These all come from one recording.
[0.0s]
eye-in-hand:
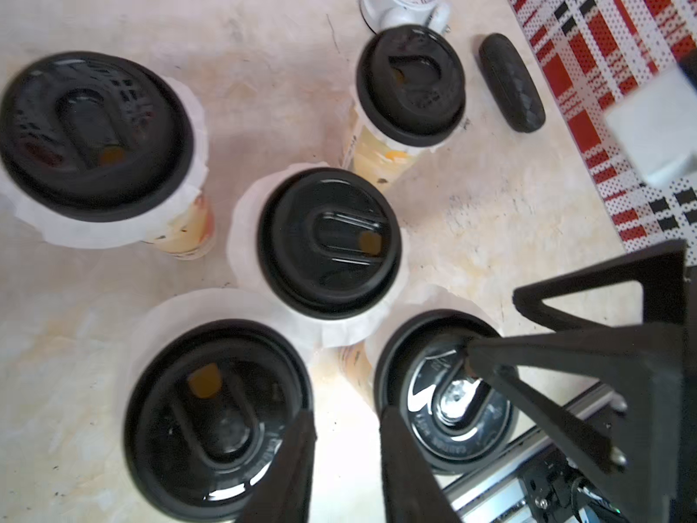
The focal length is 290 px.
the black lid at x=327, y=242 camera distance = 16.5 cm
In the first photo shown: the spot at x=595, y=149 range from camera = 55.3 cm
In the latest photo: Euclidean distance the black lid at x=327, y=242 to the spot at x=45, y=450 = 32.0 cm
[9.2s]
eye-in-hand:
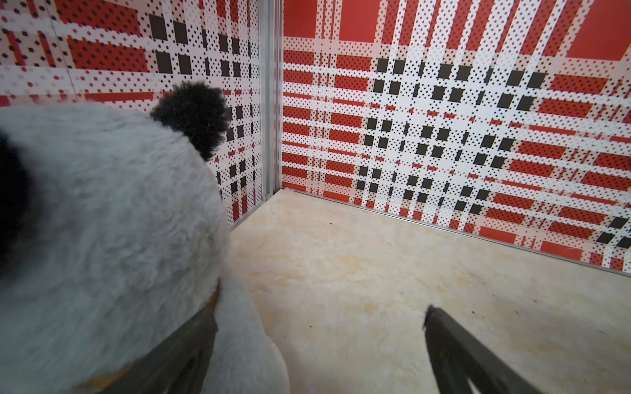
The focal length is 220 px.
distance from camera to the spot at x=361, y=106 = 46.5 cm
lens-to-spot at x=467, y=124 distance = 42.5 cm
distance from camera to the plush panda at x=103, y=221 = 7.2 cm
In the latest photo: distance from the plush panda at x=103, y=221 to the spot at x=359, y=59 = 46.4 cm
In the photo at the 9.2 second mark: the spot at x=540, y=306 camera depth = 30.9 cm
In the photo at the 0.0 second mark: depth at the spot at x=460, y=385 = 16.7 cm
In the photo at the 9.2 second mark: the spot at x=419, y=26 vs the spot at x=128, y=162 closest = the spot at x=128, y=162
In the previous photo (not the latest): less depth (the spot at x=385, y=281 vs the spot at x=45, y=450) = the spot at x=385, y=281
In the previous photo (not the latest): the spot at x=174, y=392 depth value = 13.1 cm
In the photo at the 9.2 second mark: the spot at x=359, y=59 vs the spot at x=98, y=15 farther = the spot at x=359, y=59
